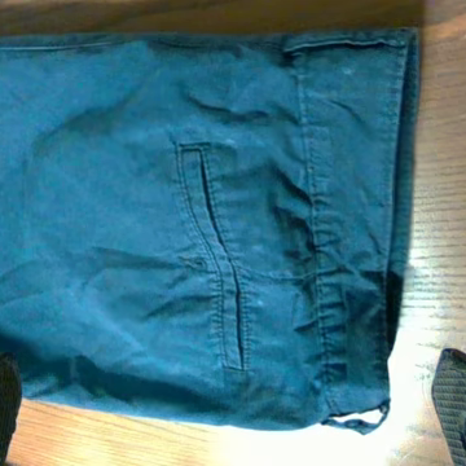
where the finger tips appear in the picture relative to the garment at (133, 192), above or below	below
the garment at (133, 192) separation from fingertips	17 centimetres
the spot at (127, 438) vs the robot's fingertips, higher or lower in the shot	lower
